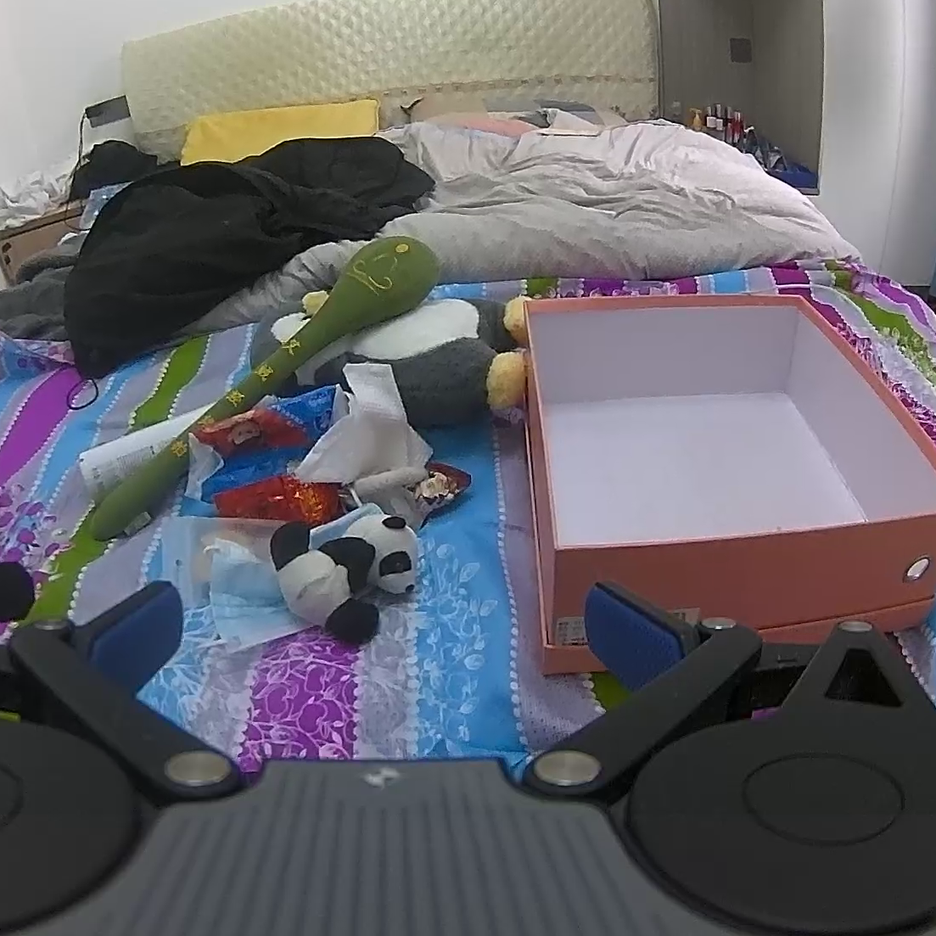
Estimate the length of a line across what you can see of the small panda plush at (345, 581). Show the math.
Actual span ≈ 9.8 cm
Opposite edges: (280, 588), (415, 574)
Span in the image = sqrt((415 - 280)^2 + (588 - 574)^2) = 136 px
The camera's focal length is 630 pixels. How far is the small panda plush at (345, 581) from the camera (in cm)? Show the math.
Distance = focal length * actual span / span in the image = 630 * 9.8 / 136 = 45.4 cm
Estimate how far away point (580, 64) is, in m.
1.746
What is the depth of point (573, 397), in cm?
64.0
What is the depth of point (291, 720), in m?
0.382
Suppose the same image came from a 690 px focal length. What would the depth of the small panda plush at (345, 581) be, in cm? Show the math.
Distance = focal length * actual span / span in the image = 690 * 9.8 / 136 = 49.7 cm
